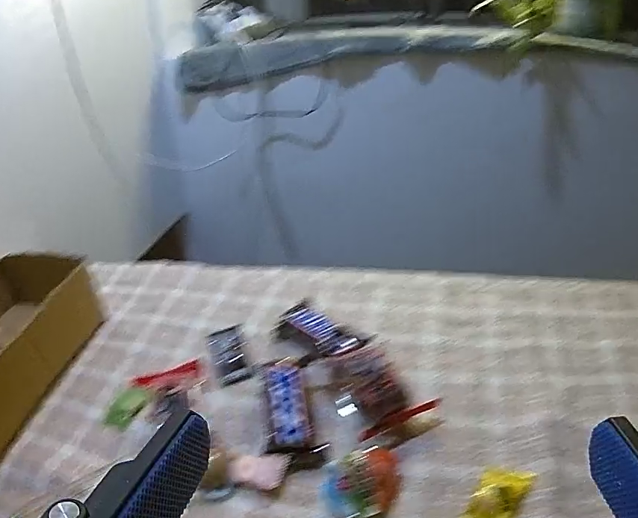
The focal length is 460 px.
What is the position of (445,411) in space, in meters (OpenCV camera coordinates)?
(0.080, 0.099, 0.278)

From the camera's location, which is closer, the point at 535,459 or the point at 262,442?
the point at 535,459

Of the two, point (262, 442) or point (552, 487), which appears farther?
point (262, 442)

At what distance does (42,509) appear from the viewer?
23.2 centimetres

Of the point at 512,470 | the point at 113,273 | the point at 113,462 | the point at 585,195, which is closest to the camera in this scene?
the point at 512,470

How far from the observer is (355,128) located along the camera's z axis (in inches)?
29.89

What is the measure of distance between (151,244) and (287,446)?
0.660 metres

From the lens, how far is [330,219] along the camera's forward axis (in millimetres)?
858

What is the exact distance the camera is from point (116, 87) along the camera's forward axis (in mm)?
682

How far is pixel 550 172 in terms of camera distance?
0.698m

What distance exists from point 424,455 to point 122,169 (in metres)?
0.678

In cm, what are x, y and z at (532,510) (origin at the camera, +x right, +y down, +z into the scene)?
(11.1, 13.7, 20.3)

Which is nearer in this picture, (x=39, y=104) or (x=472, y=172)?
(x=39, y=104)

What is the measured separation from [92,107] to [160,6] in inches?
10.29

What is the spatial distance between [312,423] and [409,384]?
0.243ft

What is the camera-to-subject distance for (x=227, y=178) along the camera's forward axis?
2.869 ft

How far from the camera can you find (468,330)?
34.1cm

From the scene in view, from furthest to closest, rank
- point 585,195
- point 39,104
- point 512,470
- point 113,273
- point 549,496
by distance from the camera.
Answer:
point 585,195
point 39,104
point 113,273
point 512,470
point 549,496

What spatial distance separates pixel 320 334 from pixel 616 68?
639 mm

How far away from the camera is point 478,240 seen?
795 mm

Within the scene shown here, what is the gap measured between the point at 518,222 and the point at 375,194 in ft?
0.855

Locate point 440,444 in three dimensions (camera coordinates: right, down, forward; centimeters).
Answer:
(7.1, 11.3, 25.6)

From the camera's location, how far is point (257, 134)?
2.665 feet
